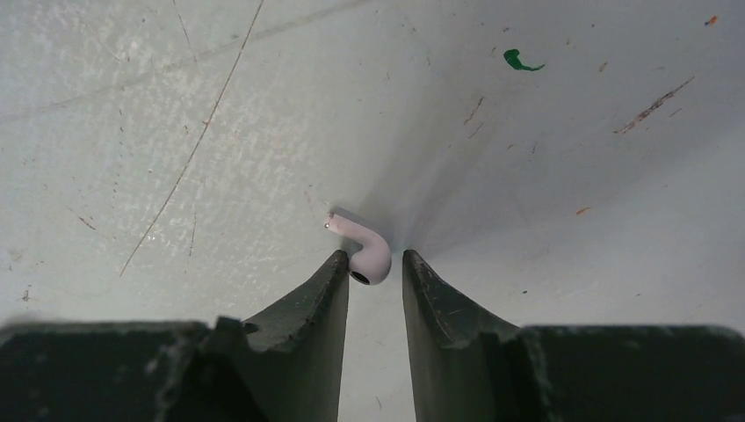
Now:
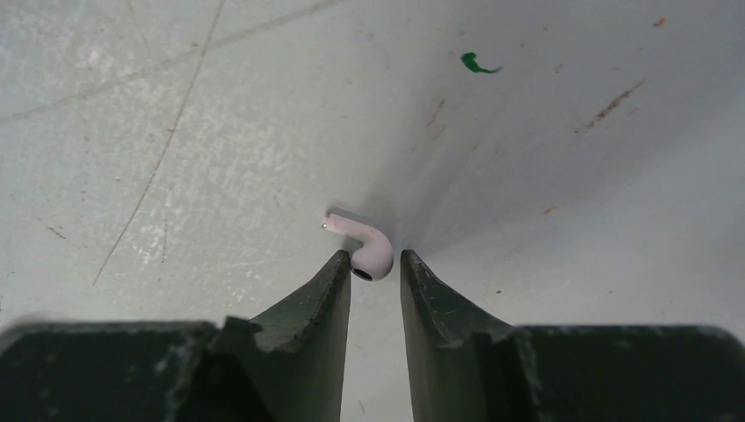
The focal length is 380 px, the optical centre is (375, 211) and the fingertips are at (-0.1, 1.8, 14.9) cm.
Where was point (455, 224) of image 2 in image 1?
[486, 223]
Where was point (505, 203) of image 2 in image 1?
[538, 203]
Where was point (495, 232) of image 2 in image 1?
[525, 231]
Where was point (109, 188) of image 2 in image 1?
[141, 180]
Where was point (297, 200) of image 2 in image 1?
[328, 195]
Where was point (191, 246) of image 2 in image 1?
[218, 240]
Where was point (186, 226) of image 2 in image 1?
[215, 219]
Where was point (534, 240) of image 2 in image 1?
[564, 240]
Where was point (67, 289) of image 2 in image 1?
[94, 279]
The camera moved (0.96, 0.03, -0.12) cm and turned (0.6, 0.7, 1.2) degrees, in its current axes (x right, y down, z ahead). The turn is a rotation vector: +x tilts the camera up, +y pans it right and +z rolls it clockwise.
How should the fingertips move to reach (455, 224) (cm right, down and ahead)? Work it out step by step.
In image 1: (486, 223)
Lens distortion: small
With the camera's turn undone = (486, 223) rotated by (-0.6, -0.7, -1.2) degrees = (481, 225)
Shift in x = 481 - 455 = 26 px
Pixels from centre = 481 - 375 = 106 px
Depth = (focal length * move right - pixels from centre * move ahead) / shift = (380 * 0.96 - 106 * (-0.12)) / 26 = (364.8 - (-12.72)) / 26 = 377.52 / 26 = 14.5 cm
Right of the camera = (x - centre x) * depth / focal length = (455 - 375) * 14.5 / 380 = 3.1 cm
Down from the camera = (y - centre y) * depth / focal length = (224 - 211) * 14.5 / 380 = 0.5 cm
Offset = (right, down, depth) - fingertips = (3.1, 0.5, 14.5) - (-0.1, 1.8, 14.9) = (3.2, -1.3, -0.4) cm
If I closed now, would that point be between the fingertips? maybe
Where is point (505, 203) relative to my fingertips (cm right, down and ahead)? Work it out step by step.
In image 1: (538, 203)
Lens distortion: small
With the camera's turn undone = (538, 203) rotated by (-0.6, -0.7, -1.2) degrees = (532, 204)
Shift in x = 532 - 505 = 27 px
Pixels from centre = 532 - 375 = 157 px
Depth = (focal length * move right - pixels from centre * move ahead) / shift = (380 * 0.96 - 157 * (-0.12)) / 27 = (364.8 - (-18.84)) / 27 = 383.64 / 27 = 14.2 cm
Right of the camera = (x - centre x) * depth / focal length = (505 - 375) * 14.2 / 380 = 4.9 cm
Down from the camera = (y - centre y) * depth / focal length = (203 - 211) * 14.2 / 380 = -0.3 cm
Offset = (right, down, depth) - fingertips = (4.9, -0.3, 14.2) - (-0.1, 1.8, 14.9) = (5.0, -2.1, -0.7) cm
If I closed now, would that point be between the fingertips? no
